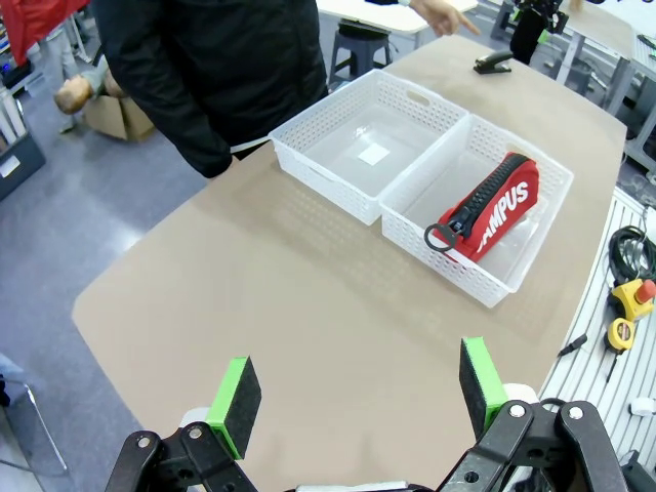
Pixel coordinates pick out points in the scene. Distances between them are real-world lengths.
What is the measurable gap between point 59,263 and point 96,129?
1.189 metres

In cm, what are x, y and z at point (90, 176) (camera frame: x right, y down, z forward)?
(-151.0, -47.9, 198.4)

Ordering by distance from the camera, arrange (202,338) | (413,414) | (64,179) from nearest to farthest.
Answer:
(413,414) < (202,338) < (64,179)

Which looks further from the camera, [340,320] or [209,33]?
[209,33]

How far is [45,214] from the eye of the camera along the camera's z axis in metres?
1.831

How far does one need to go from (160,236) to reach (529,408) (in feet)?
1.880

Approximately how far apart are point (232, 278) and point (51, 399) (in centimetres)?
143.7

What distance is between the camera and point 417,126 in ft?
2.260

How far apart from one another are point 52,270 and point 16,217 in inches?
27.96

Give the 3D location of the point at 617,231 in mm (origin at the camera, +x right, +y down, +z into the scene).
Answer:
(674, -50, 687)

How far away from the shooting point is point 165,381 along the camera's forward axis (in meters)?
0.429

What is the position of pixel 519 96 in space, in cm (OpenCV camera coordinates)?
(46.3, -38.1, 77.4)

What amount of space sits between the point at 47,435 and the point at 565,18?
2222 millimetres

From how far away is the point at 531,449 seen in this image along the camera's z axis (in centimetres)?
8.2

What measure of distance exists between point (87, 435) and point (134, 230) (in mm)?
1033

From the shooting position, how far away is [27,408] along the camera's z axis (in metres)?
1.182

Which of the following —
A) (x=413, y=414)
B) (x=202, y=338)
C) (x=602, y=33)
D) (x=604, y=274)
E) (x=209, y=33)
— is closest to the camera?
(x=413, y=414)

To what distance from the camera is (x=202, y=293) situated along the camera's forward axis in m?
0.498

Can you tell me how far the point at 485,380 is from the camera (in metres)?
0.104

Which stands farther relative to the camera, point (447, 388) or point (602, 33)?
point (602, 33)

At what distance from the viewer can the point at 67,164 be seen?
208.7cm

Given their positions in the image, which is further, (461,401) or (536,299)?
(536,299)

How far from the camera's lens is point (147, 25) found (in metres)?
0.457
